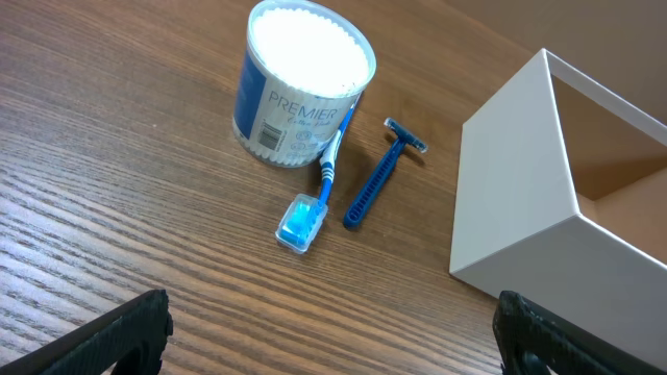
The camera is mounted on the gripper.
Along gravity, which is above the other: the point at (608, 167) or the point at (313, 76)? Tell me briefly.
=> The point at (313, 76) is higher.
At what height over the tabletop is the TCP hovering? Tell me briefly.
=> The drop is 10.6 cm.
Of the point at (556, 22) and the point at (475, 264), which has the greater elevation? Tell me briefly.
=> The point at (556, 22) is higher.
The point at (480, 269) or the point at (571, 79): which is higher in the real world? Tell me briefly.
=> The point at (571, 79) is higher.
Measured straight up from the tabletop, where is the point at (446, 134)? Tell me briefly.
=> It's 0.0 cm up.
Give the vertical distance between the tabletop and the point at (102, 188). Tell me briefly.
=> Its height is 0.0 cm.
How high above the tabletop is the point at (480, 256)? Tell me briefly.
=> Its height is 3.3 cm.
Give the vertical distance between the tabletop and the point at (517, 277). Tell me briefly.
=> Its height is 3.6 cm.
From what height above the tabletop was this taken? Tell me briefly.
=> It's 19.7 cm up.
